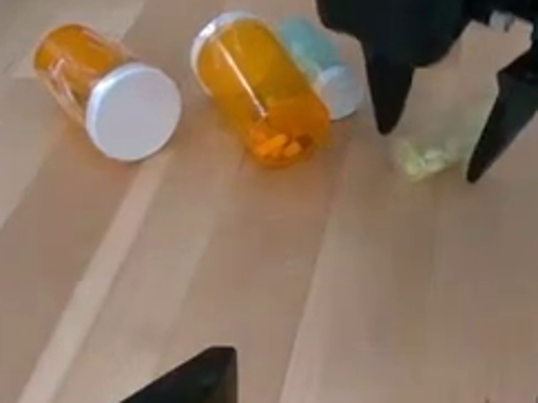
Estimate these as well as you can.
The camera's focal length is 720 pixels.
A curtain drawn across the picture starting from the right side would cover which first, the translucent orange medicine bottle at x=255, y=80 or the white cap at x=136, y=102?
Options: the translucent orange medicine bottle | the white cap

the translucent orange medicine bottle

To keep the translucent orange medicine bottle at x=255, y=80 from colliding with the white cap at x=136, y=102, which sideways direction in the image should it not be moved, right or left?
Options: right | left

left

